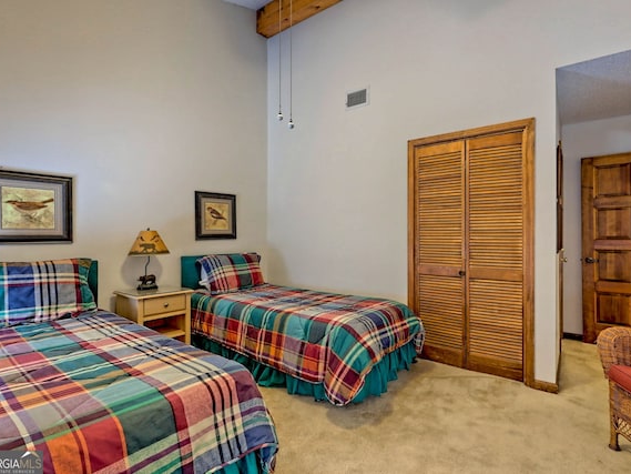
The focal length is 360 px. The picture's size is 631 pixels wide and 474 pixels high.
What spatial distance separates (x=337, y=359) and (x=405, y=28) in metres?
3.14

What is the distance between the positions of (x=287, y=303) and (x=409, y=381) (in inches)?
46.8

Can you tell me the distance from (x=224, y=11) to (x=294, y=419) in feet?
14.4

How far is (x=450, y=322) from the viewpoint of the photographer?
326 cm

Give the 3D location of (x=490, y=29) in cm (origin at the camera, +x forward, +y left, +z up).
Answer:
(301, -148, 175)

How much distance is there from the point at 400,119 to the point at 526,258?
1727 millimetres

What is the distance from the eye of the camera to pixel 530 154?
2.80 meters

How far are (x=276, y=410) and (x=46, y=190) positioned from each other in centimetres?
254

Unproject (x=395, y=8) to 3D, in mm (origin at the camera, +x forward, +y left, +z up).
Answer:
(3591, -799, 2276)

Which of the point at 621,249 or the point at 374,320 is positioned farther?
the point at 621,249

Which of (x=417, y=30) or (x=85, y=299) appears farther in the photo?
(x=417, y=30)

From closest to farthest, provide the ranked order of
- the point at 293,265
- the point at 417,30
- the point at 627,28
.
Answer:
the point at 627,28 → the point at 417,30 → the point at 293,265

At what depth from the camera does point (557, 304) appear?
2.79 metres

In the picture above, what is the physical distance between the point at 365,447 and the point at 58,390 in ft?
5.00

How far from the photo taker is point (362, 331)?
251cm

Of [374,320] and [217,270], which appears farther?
[217,270]

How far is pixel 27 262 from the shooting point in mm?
2725

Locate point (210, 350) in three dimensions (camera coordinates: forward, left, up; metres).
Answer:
(3.49, 1.00, -1.08)

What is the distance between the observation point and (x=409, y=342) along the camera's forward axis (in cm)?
307

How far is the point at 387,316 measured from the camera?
2.82 metres

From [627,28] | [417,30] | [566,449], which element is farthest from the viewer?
[417,30]

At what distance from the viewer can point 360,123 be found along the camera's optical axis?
3.86 m

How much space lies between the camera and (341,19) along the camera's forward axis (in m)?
4.05
